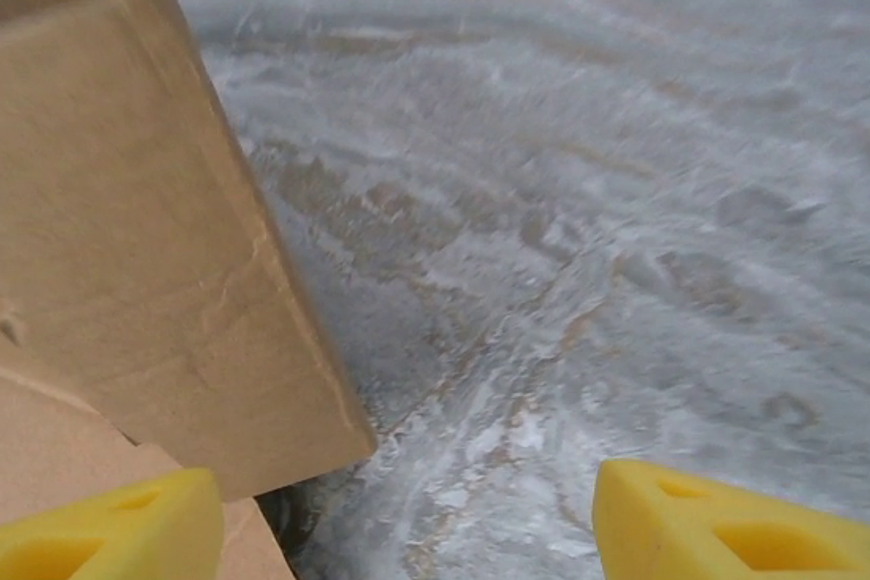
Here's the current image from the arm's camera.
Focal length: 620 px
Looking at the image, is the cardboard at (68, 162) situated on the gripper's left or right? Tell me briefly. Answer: The cardboard at (68, 162)? left.
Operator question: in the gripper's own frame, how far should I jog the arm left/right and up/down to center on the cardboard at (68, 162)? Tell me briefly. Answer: You'd move 0.055 metres to the left and 0.043 metres up.
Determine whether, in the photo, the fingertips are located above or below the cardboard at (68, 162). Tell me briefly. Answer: The fingertips appear below the cardboard at (68, 162) in the photo.
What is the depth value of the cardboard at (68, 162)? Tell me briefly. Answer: 0.100 metres from the camera.
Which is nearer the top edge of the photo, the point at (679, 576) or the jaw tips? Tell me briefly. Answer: The jaw tips are nearer the top of the photo than the point at (679, 576).
